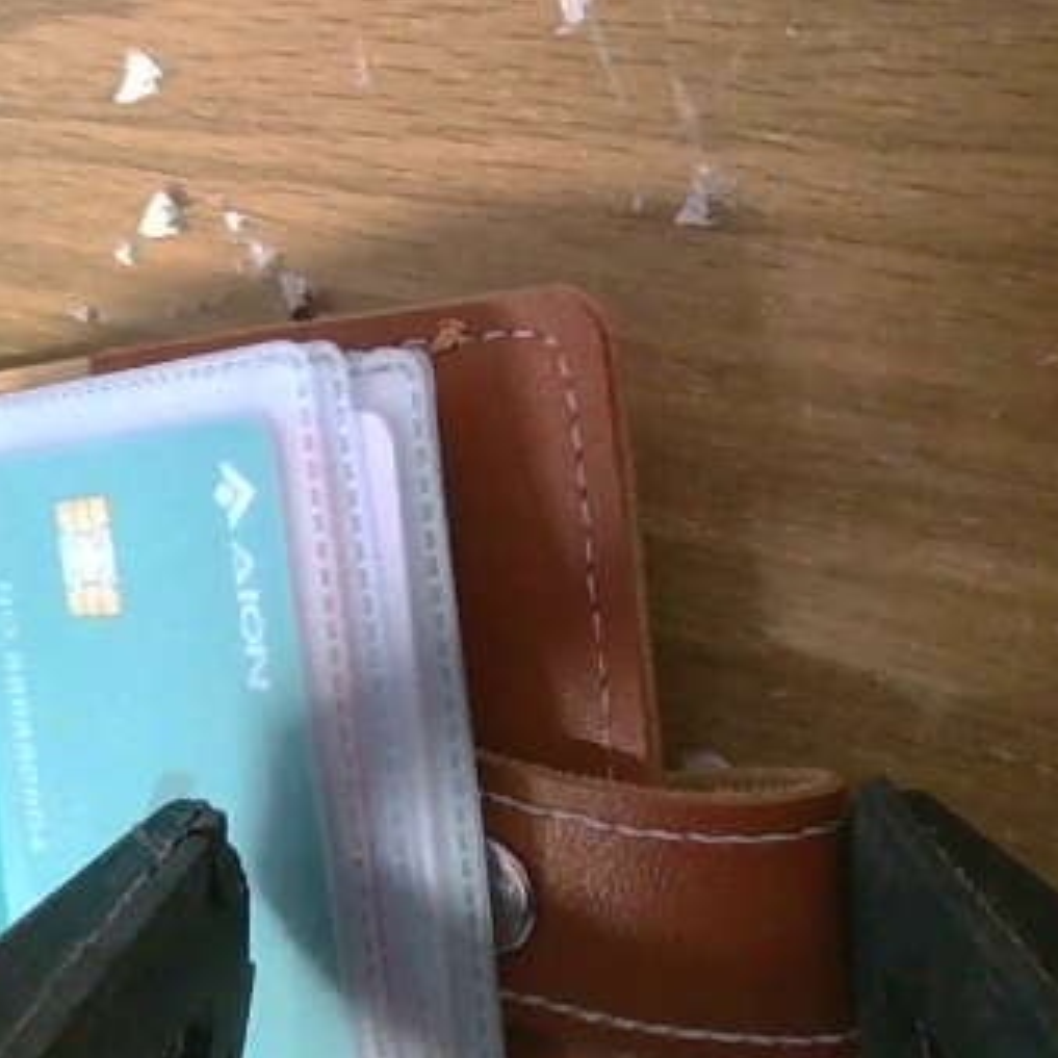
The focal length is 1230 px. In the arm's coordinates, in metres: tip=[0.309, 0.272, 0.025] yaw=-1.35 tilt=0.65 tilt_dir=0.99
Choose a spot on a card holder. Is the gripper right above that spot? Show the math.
Card holder: pixel (685, 894)
Spot straight below the gripper: (547, 867)
Error right in the image ≈ 0.010 m
Error up in the image ≈ 0.000 m
Image right, in the arm's axes = (cos(yaw), sin(yaw)) = (cos(-1.35), sin(-1.35)) = (0.219, -0.976)
Image up, in the arm's axes = (-sin(yaw), cos(yaw)) = (0.976, 0.219)
Move = error right * image right + error up * image up = 0.010 * (0.219, -0.976) + 0.000 * (0.976, 0.219) = (0.002, -0.010) m
Target = tip + move = (0.309, 0.272) + (0.002, -0.010) = (0.311, 0.262) m
Distance to move = sqrt(0.002^2 + (-0.010)^2) = 0.010 m
Lined up (within 0.02 m)? 0.010 < 0.02, so yes
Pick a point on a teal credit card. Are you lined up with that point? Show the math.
Teal credit card: pixel (132, 678)
Spot straight below the gripper: (547, 867)
Error right in the image ≈ -0.039 m
Error up in the image ≈ 0.013 m
Image right, in the arm's axes = (cos(yaw), sin(yaw)) = (cos(-1.35), sin(-1.35)) = (0.219, -0.976)
Image up, in the arm's axes = (-sin(yaw), cos(yaw)) = (0.976, 0.219)
Move = error right * image right + error up * image up = -0.039 * (0.219, -0.976) + 0.013 * (0.976, 0.219) = (0.004, 0.041) m
Target = tip + move = (0.309, 0.272) + (0.004, 0.041) = (0.313, 0.313) m
Distance to move = sqrt(0.004^2 + 0.041^2) = 0.041 m
Lined up (within 0.02 m)? 0.041 >= 0.02, so no
